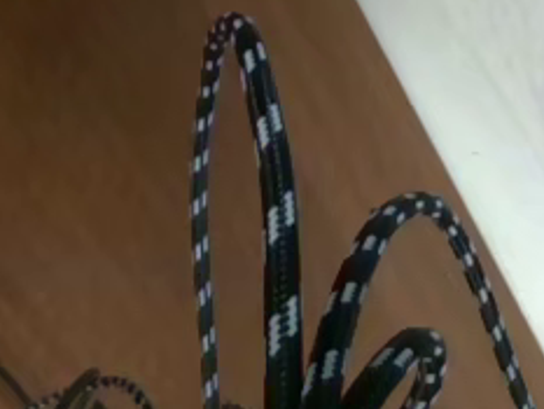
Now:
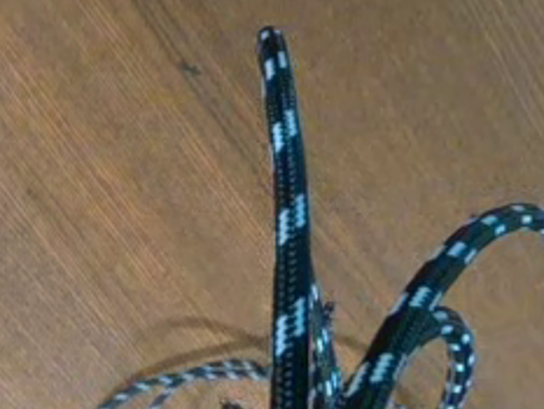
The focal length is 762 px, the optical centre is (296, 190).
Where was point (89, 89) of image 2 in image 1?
out of view
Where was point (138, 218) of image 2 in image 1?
out of view
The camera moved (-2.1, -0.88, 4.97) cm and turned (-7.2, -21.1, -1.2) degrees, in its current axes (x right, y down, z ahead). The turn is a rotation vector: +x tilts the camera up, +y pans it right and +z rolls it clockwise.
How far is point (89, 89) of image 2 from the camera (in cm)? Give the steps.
Same point in image 1: out of view, so can't triangulate
Depth by eye: about 38.1 cm
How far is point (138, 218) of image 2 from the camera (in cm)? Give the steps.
Same point in image 1: out of view, so can't triangulate
Depth by eye: about 39.0 cm
